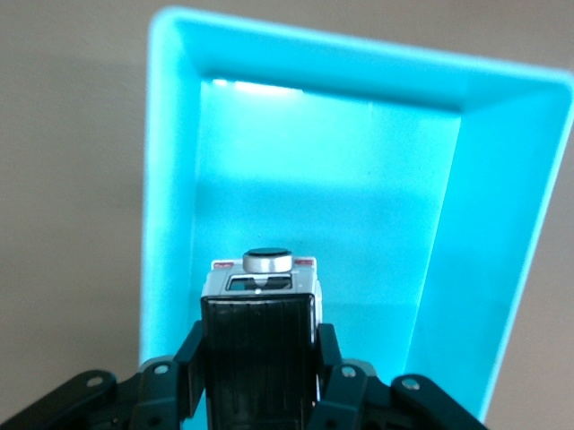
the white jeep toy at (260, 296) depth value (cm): 13.2
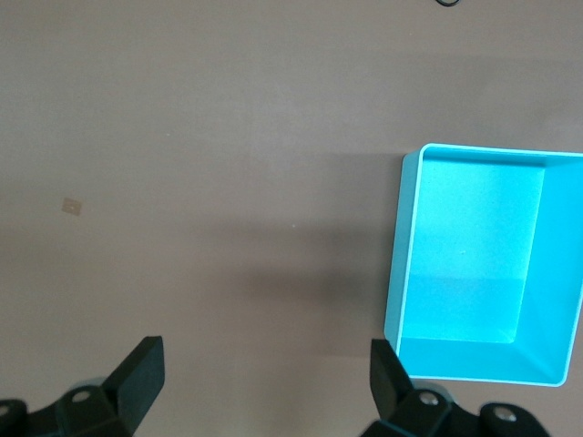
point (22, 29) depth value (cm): 51.3
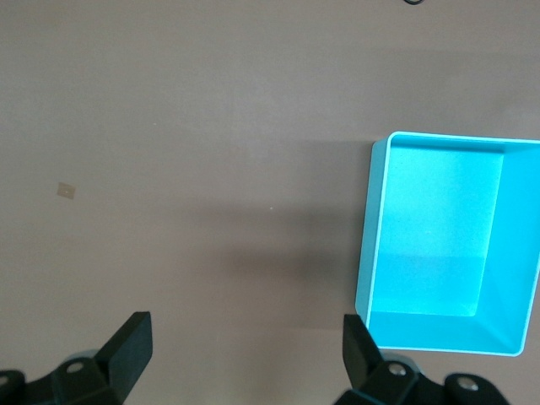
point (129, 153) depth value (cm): 54.3
